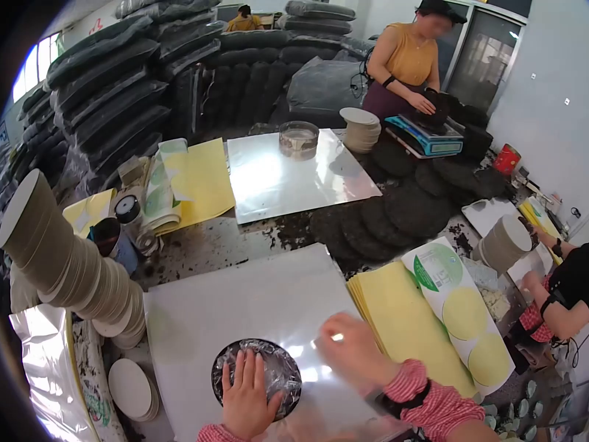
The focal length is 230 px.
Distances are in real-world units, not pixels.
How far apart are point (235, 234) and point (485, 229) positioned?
95.7 cm

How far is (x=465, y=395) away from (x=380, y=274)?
1.388 feet

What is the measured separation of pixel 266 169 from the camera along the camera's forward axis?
83.1 cm

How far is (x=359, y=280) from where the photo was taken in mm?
520

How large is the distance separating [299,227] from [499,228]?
64.4cm

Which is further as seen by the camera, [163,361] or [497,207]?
[497,207]

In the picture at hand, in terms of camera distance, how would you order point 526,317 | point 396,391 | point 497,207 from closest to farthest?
1. point 396,391
2. point 526,317
3. point 497,207

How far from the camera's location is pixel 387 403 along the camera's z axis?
289 mm

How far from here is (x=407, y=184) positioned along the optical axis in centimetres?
76.1

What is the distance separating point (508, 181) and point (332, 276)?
1505 mm

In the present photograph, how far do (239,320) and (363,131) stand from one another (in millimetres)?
826

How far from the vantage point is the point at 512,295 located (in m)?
0.49

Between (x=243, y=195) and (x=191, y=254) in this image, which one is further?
(x=243, y=195)

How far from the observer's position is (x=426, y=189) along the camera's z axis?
71.8 centimetres

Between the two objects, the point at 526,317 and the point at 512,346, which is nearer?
the point at 526,317

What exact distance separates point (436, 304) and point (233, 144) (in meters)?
0.95

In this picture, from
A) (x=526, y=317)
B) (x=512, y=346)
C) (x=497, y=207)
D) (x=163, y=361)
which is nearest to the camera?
(x=163, y=361)

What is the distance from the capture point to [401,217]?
2.091 feet

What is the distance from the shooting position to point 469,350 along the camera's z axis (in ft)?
1.23

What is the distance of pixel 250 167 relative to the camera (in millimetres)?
821

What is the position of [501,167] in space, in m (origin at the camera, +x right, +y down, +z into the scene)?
(1.414, -0.404, 1.053)

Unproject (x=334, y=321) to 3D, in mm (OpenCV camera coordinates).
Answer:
(64, 171, 354)

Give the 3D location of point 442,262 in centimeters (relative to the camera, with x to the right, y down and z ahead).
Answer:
(41.9, 11.8, 54.4)
